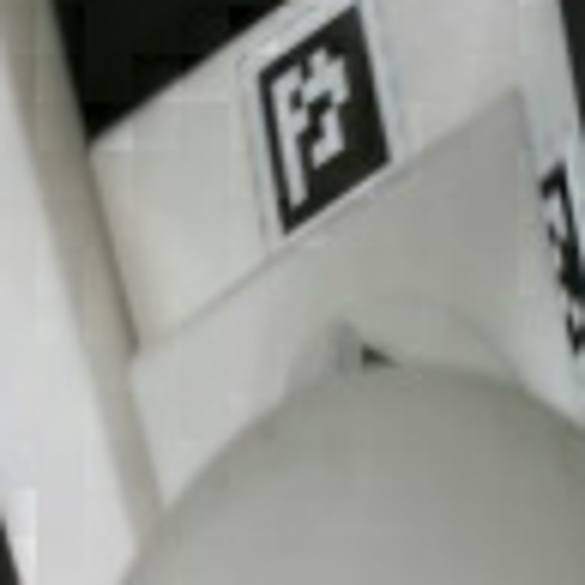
Give me the depth of the surface at (479, 15). Report lengths in meters. Leave out the unit. 0.17
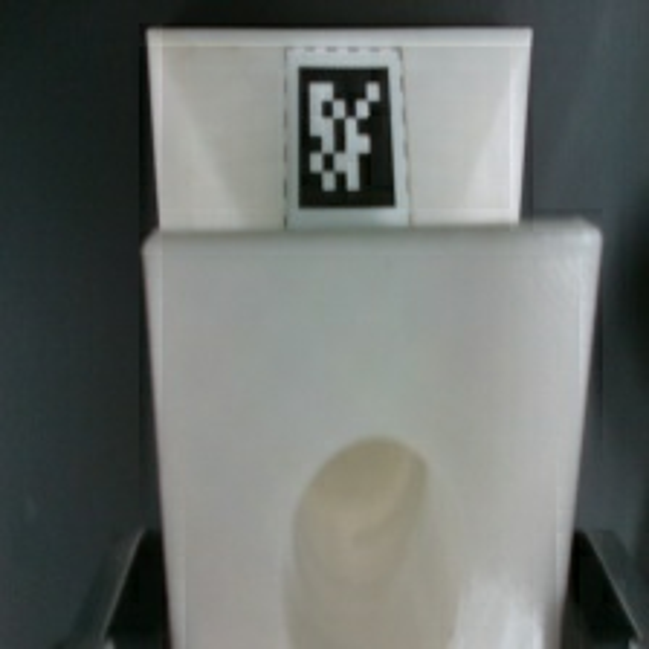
Give me the depth of the surface at (18, 317). Report lengths in meters. Leave out the unit. 0.12
